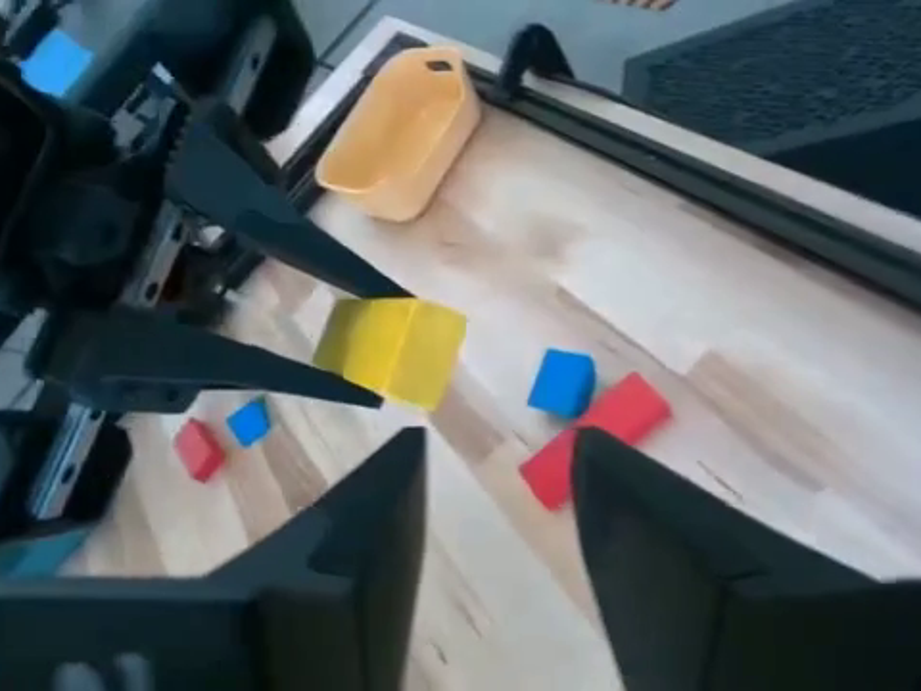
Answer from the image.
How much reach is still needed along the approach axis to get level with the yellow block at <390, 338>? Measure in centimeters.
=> Around 4.8 centimeters to go.
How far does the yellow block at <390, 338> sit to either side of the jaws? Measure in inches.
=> Roughly 0.9 inches to the left.
